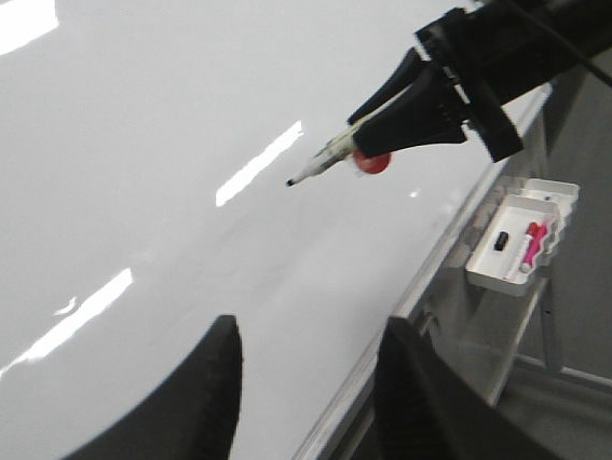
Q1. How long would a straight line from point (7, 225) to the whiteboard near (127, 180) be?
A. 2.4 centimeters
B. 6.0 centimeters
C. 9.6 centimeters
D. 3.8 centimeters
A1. C

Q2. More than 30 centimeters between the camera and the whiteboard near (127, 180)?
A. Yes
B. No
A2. A

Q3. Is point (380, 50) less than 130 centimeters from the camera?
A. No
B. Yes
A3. B

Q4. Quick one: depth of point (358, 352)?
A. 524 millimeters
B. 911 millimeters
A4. A

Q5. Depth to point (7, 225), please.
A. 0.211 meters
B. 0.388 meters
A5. B

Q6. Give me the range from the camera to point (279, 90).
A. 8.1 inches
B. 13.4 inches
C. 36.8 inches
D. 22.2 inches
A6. D

